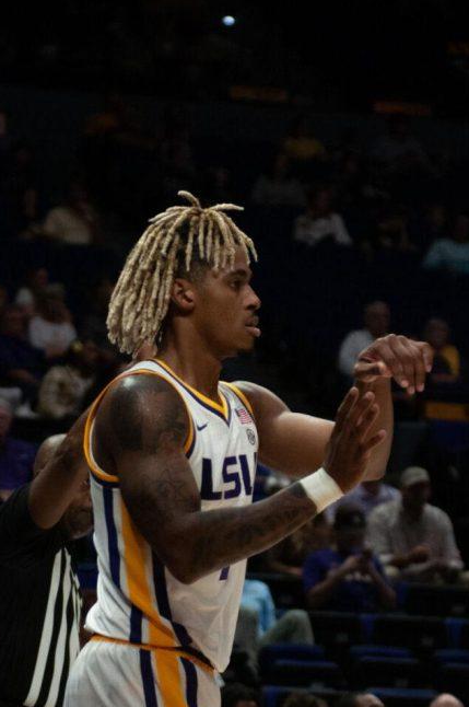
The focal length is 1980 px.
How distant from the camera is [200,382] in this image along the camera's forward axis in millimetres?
4722

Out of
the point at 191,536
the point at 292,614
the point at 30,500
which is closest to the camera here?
the point at 191,536

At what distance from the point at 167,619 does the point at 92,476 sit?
1.27ft

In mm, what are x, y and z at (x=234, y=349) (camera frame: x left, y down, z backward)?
(0, -9, -4755)

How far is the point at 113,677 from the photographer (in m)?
4.43

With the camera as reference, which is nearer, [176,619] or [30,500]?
[176,619]

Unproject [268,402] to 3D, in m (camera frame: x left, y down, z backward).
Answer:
(-0.09, 0.12, -5.01)

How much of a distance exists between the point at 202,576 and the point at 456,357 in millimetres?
12038

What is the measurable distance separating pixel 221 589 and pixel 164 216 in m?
0.96

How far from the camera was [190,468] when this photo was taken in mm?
4444

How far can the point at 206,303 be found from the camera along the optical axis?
4733mm

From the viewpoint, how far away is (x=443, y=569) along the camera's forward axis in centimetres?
1305

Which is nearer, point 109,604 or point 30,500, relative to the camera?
point 109,604

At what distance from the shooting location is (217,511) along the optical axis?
14.0 feet

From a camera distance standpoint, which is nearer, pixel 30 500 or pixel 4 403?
pixel 30 500

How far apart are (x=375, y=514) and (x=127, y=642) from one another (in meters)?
8.80

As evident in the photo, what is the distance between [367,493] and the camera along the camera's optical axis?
13.5 meters

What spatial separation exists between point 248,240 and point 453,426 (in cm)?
1045

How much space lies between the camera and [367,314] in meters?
15.5

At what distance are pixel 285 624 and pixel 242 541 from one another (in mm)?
7230

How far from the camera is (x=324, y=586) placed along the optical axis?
12.1 meters

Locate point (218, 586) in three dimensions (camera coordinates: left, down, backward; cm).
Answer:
(4, 53, -448)

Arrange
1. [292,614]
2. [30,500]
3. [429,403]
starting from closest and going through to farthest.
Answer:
[30,500] < [292,614] < [429,403]
